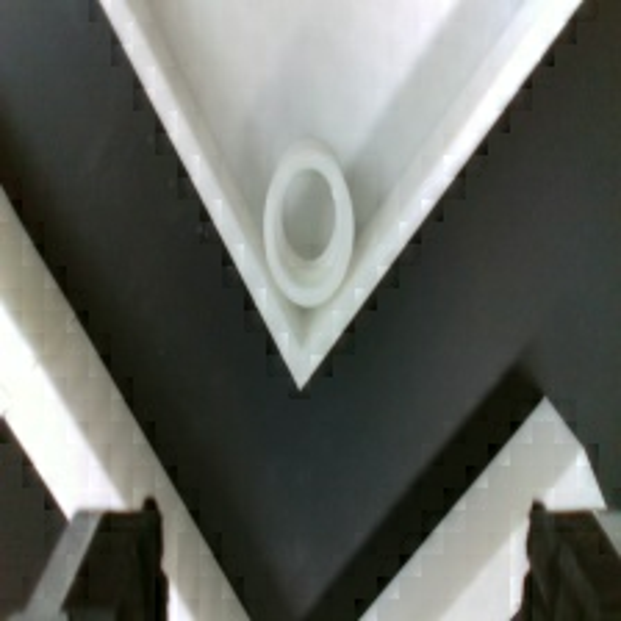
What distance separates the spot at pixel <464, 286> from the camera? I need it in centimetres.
Roughly 19.2cm.
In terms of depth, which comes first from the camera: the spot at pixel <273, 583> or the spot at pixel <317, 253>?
The spot at pixel <317, 253>.
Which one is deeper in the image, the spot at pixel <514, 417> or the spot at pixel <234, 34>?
The spot at pixel <514, 417>.
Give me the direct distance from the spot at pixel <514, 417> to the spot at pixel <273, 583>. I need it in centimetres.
Roughly 12.2cm.
